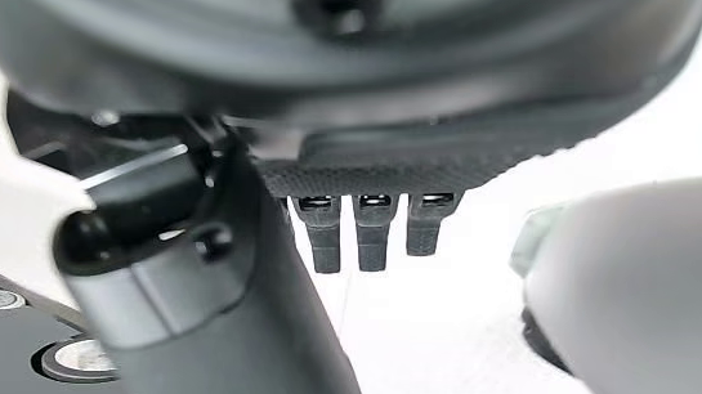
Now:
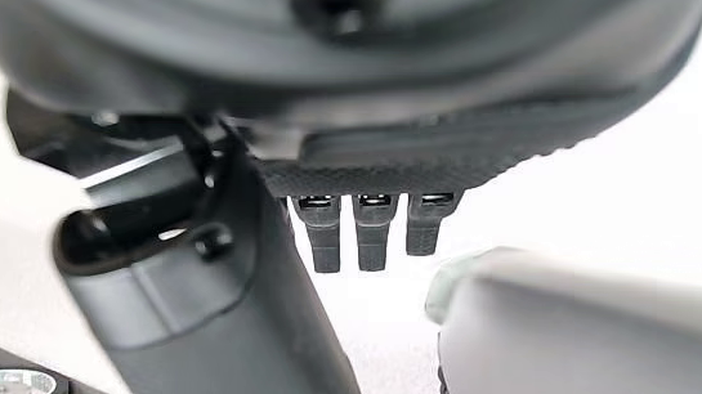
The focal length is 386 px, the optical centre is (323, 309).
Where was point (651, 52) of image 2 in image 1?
on the gripper
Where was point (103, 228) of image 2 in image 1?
on the gripper
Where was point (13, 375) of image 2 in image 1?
hidden
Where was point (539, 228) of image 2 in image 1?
[614, 196]
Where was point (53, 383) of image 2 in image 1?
hidden
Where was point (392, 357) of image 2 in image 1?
[453, 330]
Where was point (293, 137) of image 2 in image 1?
on the gripper
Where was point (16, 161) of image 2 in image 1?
hidden
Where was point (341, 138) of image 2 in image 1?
on the gripper
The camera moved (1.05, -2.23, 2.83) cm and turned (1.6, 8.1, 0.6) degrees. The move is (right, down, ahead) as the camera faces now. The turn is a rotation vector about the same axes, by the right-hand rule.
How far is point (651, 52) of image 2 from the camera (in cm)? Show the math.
Match in image 1: it moves with the camera, so can't triangulate
Depth ≈ 5.3 cm
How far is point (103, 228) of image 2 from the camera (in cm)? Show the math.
Match in image 1: it moves with the camera, so can't triangulate
Depth ≈ 5.5 cm
